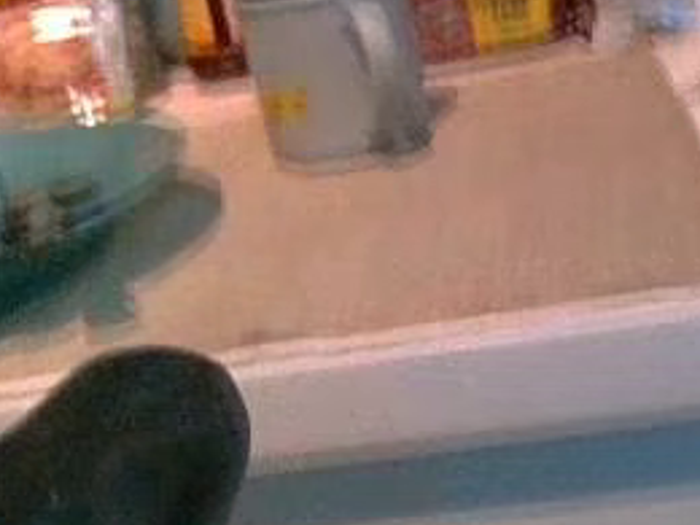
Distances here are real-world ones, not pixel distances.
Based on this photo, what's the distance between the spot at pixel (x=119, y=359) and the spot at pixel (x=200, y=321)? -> My estimate is 26.2 cm.
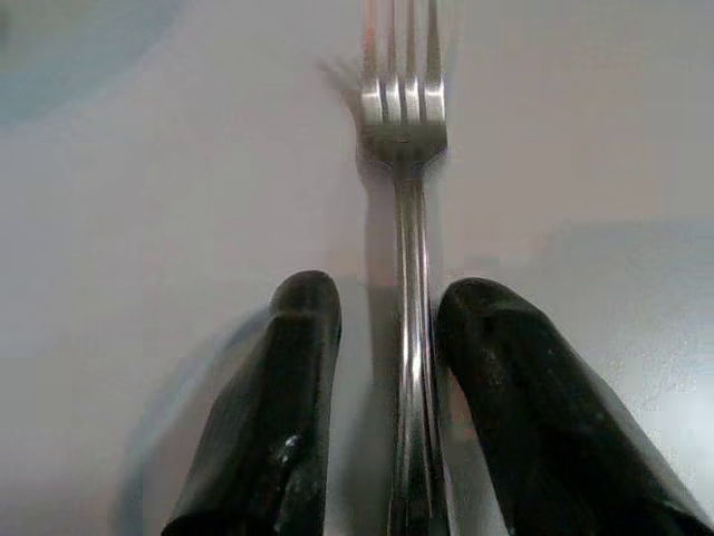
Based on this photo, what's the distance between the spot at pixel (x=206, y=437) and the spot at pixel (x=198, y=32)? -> My estimate is 13.7 cm.
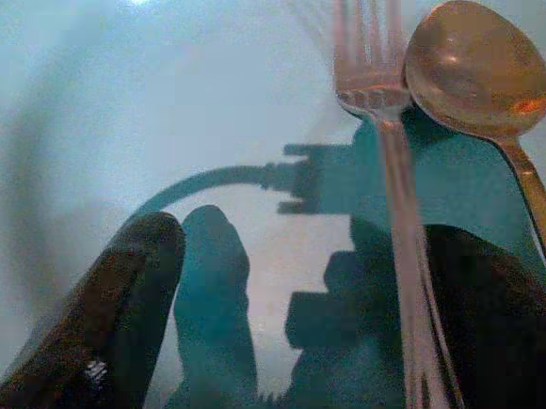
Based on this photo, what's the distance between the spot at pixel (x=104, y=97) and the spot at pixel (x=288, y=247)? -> My estimate is 7.7 cm.
